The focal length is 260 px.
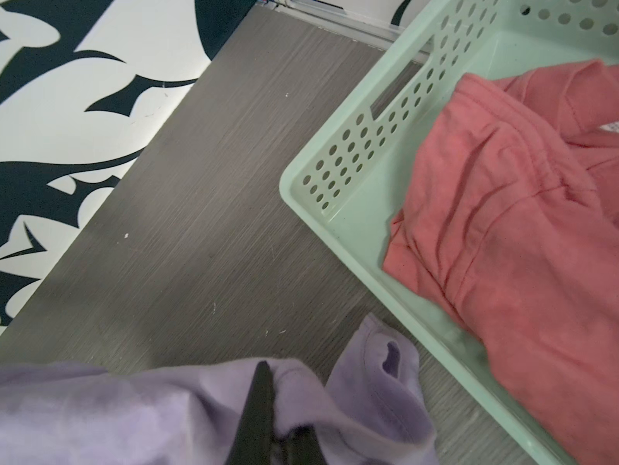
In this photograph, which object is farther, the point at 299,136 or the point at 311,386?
the point at 299,136

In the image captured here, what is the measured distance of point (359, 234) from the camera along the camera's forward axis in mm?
245

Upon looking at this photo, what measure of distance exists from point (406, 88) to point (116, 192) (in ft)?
1.520

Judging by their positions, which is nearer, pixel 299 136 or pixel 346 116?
pixel 346 116

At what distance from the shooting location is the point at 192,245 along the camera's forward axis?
325 millimetres

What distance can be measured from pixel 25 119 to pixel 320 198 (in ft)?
1.452

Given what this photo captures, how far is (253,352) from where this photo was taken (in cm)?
25.5

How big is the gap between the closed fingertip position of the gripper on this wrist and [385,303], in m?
0.074

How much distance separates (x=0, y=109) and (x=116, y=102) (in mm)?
138

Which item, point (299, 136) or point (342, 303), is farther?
point (299, 136)

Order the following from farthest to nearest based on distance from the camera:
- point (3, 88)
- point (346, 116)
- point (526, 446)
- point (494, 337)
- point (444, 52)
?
point (3, 88) > point (444, 52) > point (346, 116) > point (494, 337) > point (526, 446)

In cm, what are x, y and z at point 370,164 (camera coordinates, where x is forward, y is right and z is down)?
(25.0, 5.6, -5.9)

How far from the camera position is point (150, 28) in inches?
15.00

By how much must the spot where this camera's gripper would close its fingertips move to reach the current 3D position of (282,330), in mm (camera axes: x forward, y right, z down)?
(157, -18, 38)

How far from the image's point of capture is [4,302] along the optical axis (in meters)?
0.439

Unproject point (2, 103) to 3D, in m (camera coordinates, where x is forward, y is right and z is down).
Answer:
(0.315, -0.413, -0.163)

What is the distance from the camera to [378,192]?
0.820ft

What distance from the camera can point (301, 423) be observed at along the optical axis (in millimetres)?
68

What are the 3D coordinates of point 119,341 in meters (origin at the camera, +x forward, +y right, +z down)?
(0.324, -0.254, 0.136)

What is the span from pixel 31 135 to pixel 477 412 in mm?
604

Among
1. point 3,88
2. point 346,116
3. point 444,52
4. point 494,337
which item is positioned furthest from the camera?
point 3,88

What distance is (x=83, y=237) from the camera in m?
0.423

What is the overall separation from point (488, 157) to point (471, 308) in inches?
3.39

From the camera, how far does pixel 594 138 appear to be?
157 mm

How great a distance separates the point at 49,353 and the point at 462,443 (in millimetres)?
544

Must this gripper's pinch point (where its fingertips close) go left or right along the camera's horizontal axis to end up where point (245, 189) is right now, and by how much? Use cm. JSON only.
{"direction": "left", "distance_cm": 7.3}

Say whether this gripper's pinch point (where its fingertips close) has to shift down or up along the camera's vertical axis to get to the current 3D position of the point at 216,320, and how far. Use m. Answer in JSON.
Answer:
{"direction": "down", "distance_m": 0.040}
